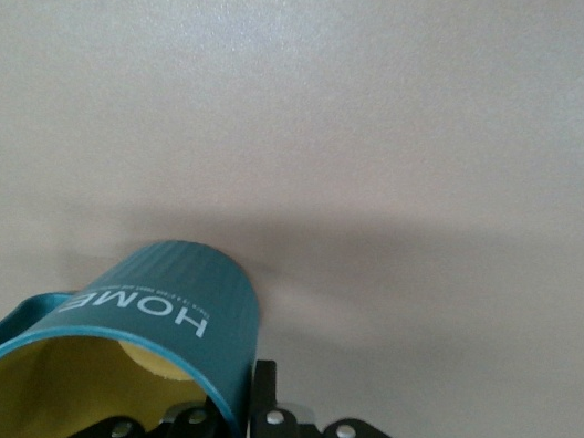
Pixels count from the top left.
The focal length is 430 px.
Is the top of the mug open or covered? Open
What is the distance between point column 264, row 3 and the teal ribbed cup at column 132, row 334, measured point to point? 14.4 cm.
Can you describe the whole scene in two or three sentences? A teal mug with a yellow inside and white lettering is at the lower left, next to a plain, pale surface. Black gripper parts with metal screws reach in from the bottom edge, with one on either side of the mug's wall. Soft shadows fall across the pale surface.
please estimate depth for the point at column 287, row 107 19.1 cm.
For point column 132, row 106 and the teal ribbed cup at column 132, row 334, which is farther from the camera? Point column 132, row 106.
depth of point column 529, row 232 20.2 cm.
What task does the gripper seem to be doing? Grasping a mug by its rim
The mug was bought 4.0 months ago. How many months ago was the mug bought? The mug was bought 4.0 months ago.
